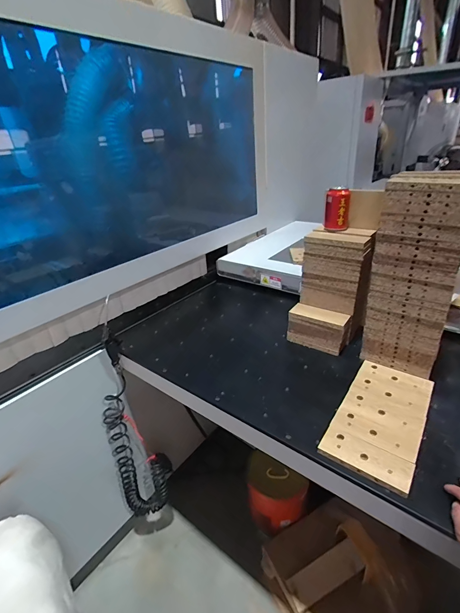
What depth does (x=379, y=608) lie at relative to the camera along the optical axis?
948 mm

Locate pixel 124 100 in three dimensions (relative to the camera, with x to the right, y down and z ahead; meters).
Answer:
(-0.387, -0.754, 1.140)

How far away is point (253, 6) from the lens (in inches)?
66.10

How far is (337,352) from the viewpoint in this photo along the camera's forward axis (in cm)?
88.7

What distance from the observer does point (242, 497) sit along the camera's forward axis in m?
1.529

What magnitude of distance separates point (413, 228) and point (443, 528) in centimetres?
53.8

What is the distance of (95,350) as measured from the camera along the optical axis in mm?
1013

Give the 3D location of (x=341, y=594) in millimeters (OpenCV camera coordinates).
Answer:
(351, 907, 977)

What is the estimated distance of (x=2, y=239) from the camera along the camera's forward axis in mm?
1346

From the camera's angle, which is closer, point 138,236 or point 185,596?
point 185,596

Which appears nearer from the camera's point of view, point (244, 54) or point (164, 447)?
point (244, 54)

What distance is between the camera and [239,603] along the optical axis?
3.608 ft

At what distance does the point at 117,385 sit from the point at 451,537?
3.124 ft

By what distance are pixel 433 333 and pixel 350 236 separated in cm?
31.8

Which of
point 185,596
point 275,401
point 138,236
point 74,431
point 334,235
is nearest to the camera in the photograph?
point 275,401

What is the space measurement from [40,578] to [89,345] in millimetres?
568

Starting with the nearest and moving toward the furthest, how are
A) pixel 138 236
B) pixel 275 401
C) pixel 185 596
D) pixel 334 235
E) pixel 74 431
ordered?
pixel 275 401, pixel 334 235, pixel 74 431, pixel 185 596, pixel 138 236

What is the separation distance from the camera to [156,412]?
5.027 ft

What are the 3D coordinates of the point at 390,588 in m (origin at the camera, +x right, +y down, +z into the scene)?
(0.506, 0.886, 0.974)

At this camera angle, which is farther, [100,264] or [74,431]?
[100,264]

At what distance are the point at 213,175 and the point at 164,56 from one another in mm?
712

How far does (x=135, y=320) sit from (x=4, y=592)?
73.3cm

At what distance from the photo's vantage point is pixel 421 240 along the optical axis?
63.4cm
